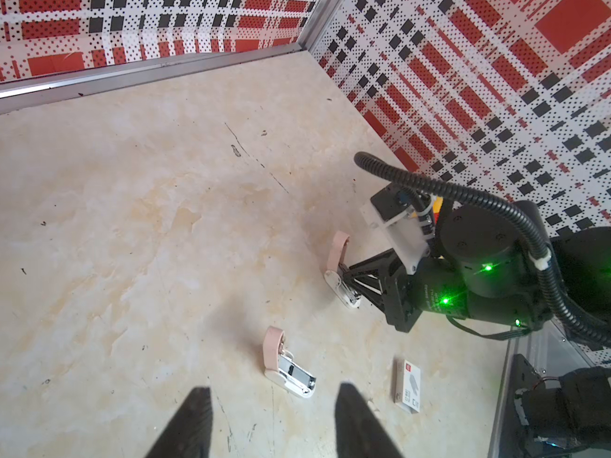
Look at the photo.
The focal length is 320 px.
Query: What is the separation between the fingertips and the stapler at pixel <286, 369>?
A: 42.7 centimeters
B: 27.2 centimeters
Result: B: 27.2 centimeters
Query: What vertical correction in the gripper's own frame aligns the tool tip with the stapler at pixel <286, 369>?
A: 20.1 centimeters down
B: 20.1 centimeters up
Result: A: 20.1 centimeters down
